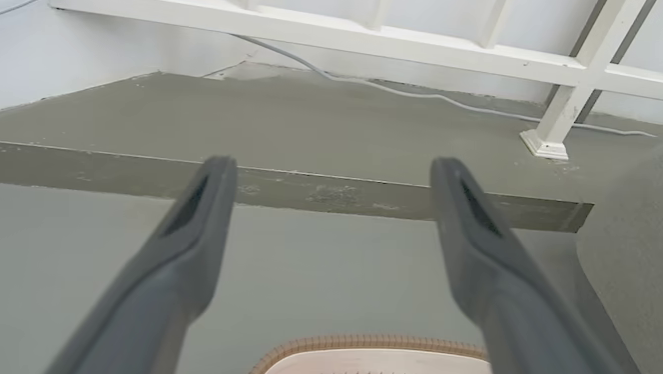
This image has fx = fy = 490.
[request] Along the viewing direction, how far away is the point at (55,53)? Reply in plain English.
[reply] Roughly 69.6 cm.
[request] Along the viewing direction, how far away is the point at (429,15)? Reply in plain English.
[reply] Roughly 97.5 cm.
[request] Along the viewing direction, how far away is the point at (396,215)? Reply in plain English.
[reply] Roughly 80.2 cm.
